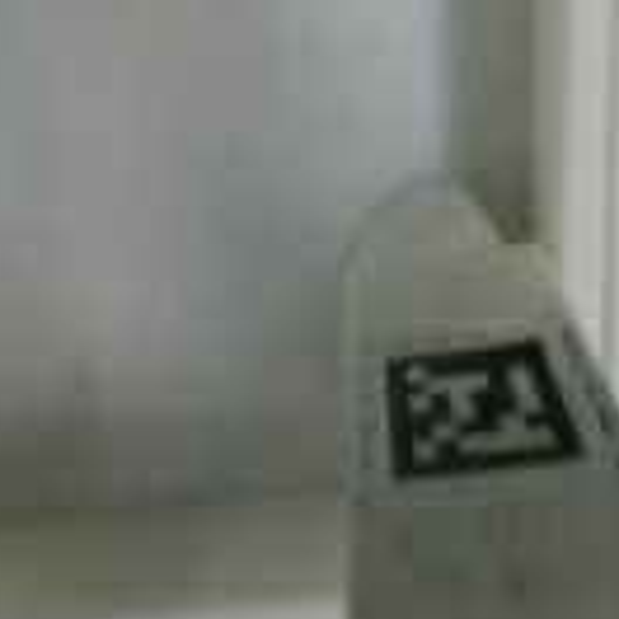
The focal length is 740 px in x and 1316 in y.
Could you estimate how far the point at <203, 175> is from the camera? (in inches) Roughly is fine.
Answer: I'd estimate 6 inches.
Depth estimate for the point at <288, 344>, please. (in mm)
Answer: Its depth is about 146 millimeters.
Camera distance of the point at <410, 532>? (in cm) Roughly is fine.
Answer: About 7 centimeters.
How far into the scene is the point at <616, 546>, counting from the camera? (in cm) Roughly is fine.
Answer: Roughly 7 centimeters.
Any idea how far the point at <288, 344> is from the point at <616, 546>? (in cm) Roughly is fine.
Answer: My estimate is 9 centimeters.
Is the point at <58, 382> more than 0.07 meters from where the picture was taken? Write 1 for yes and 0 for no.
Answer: 1
